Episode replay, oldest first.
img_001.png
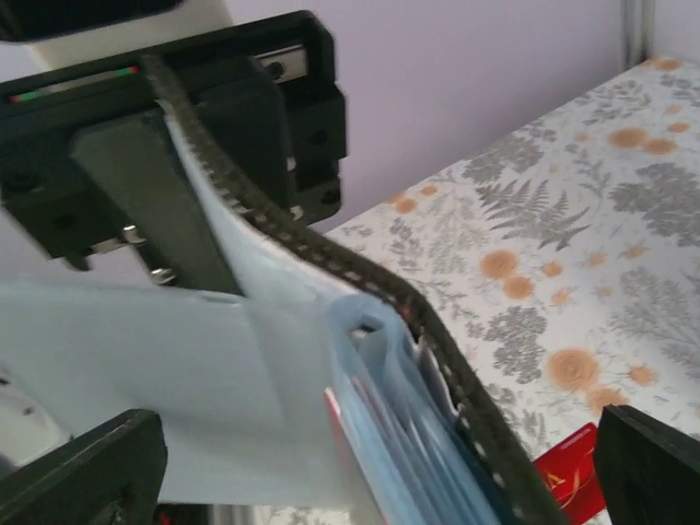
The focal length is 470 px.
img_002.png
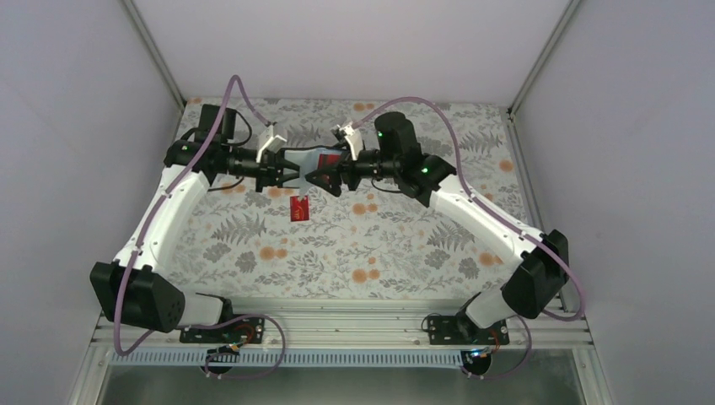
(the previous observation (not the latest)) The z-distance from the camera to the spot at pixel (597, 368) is 0.391 m.
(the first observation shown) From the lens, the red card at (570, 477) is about 0.345 m away.
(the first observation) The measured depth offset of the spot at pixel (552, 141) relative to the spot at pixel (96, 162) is 0.499 m.
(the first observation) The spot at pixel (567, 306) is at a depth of 0.442 m.
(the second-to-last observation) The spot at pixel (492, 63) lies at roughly 0.632 m from the camera.
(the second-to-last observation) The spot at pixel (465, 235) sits 0.559 m from the camera.
